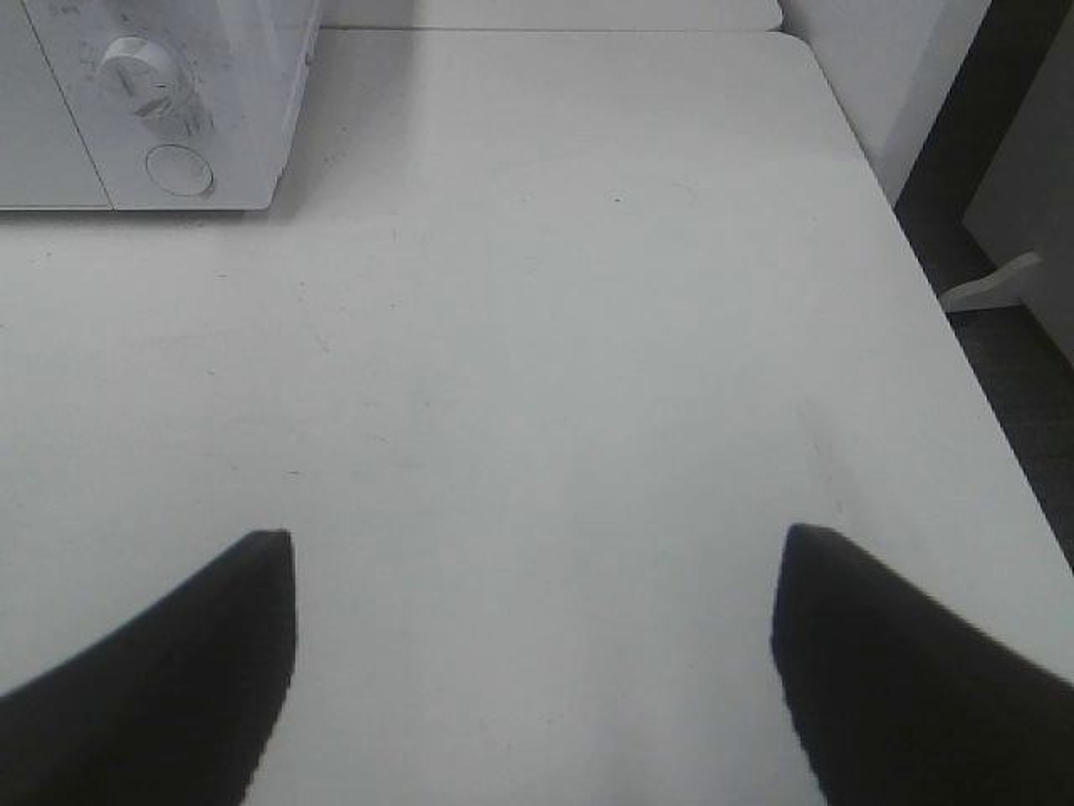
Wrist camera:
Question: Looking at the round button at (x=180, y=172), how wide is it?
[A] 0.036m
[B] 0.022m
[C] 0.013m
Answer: A

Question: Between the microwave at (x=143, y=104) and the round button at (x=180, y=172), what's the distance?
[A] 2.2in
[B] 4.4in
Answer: A

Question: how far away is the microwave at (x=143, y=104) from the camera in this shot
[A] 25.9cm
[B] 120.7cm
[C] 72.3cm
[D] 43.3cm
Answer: D

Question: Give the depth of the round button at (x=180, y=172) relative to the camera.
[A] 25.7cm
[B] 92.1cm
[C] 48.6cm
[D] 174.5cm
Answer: C

